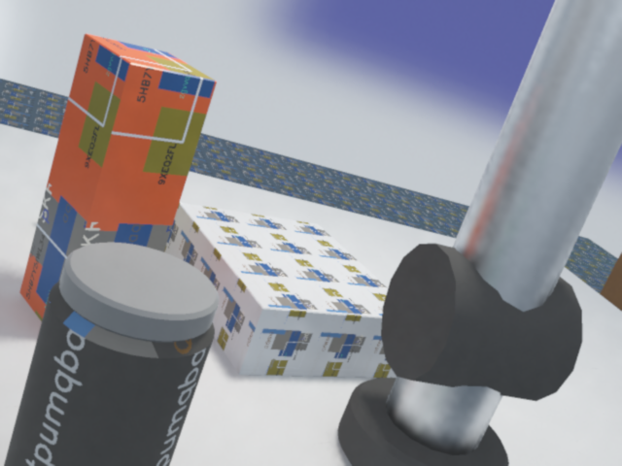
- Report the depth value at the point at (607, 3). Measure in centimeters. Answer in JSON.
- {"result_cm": 43.7}
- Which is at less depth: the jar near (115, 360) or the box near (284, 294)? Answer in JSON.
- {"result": "jar"}
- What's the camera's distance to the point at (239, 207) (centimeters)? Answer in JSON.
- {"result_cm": 97.9}
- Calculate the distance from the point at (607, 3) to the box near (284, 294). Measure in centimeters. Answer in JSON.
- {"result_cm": 31.6}
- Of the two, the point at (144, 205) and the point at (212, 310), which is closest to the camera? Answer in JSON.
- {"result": "point at (212, 310)"}
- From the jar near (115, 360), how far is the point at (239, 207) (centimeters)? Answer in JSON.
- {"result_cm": 64.9}
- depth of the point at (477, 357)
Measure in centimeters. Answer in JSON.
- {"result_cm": 48.0}
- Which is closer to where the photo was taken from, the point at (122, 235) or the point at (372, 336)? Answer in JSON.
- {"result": "point at (122, 235)"}
